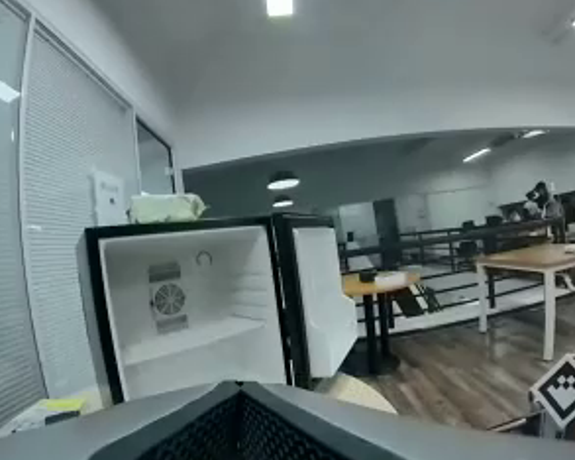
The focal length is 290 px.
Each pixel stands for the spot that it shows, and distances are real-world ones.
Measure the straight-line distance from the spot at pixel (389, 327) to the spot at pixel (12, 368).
3.13 metres

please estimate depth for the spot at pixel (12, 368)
0.69 metres

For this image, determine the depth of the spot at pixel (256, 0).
2.43 metres

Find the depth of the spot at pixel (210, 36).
2.76 metres

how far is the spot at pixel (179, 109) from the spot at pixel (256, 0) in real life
1.38 metres

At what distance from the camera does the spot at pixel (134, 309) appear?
0.65 metres

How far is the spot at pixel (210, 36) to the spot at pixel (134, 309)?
3.11 metres

